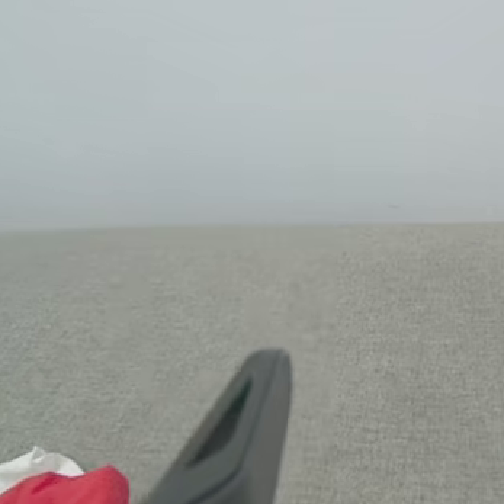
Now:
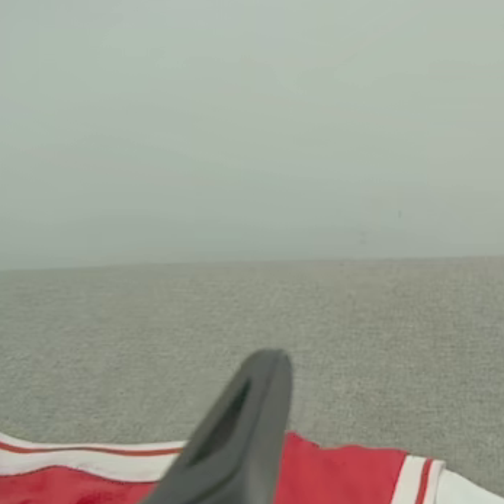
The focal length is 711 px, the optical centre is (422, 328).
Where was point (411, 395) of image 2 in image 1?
[447, 376]
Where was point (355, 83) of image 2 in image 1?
[385, 32]
